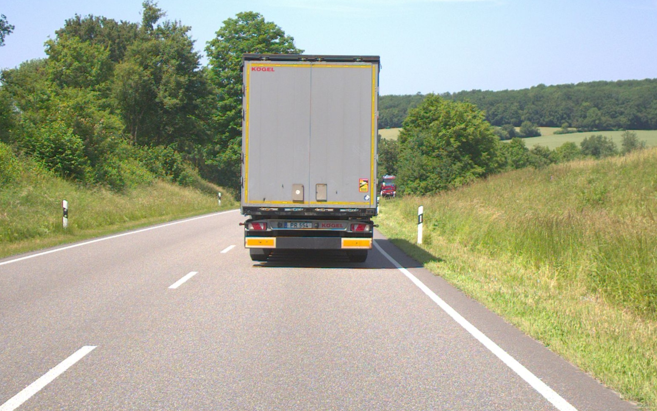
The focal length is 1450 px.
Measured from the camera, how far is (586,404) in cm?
1033

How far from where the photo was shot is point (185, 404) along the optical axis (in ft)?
33.4

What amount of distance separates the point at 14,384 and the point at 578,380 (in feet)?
14.5

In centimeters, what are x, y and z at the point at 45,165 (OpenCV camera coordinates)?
(-1217, -168, 6232)

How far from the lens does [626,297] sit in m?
18.9

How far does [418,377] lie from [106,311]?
6.51 metres

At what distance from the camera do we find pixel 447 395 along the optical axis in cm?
1066

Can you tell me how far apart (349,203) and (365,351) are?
41.6 feet

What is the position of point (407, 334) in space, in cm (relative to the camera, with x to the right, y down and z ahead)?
(82, 133, 1515)

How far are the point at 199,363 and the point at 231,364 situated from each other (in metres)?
0.27

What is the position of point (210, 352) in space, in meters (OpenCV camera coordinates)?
(-1.08, 1.33, 13.24)

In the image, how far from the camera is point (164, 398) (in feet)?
34.1

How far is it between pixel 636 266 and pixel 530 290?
2432mm

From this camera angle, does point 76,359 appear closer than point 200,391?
No

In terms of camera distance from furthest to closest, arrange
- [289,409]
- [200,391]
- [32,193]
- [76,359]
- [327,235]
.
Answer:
1. [32,193]
2. [327,235]
3. [76,359]
4. [200,391]
5. [289,409]

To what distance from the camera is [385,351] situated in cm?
1353

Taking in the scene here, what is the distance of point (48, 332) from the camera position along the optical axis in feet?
48.8

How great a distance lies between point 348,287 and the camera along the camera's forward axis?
21.9 meters

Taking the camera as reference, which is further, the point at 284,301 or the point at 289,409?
the point at 284,301

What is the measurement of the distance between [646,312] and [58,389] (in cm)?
936

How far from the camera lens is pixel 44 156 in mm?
63613

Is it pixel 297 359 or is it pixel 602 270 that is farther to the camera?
pixel 602 270

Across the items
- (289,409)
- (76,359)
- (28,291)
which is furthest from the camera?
(28,291)
